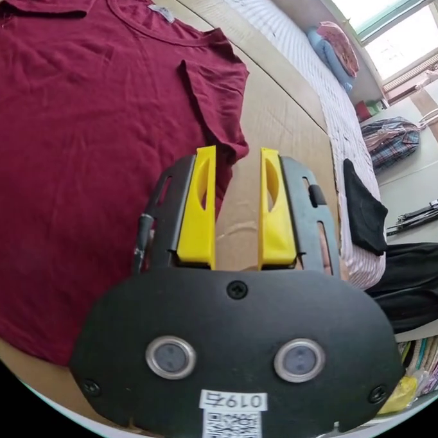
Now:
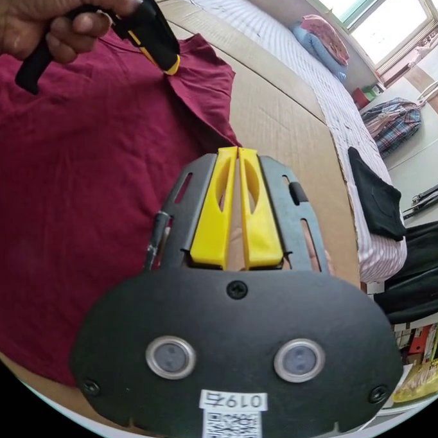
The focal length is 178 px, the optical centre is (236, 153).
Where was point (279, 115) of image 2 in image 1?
[285, 120]
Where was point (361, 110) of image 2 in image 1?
[361, 123]
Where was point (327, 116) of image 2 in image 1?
[328, 125]
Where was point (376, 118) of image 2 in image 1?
[374, 133]
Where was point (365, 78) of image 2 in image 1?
[370, 92]
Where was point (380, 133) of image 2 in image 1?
[376, 148]
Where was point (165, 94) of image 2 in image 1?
[182, 86]
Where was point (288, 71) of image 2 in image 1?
[297, 76]
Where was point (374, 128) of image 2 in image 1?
[372, 142]
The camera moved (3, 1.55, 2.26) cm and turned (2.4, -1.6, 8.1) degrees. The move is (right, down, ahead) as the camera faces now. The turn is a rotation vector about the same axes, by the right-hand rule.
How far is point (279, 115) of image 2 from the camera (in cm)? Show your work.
Same point in image 1: (285, 120)
Lens distortion: small
With the camera's turn undone = (285, 120) rotated by (-2.4, 1.6, -8.1) degrees = (285, 121)
Shift in x = 285 - 279 = 6 px, too small to triangulate
Estimated depth ≈ 67.6 cm
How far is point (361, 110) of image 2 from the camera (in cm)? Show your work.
Same point in image 1: (361, 123)
Lens distortion: too large to triangulate
Estimated depth ≈ 354.0 cm
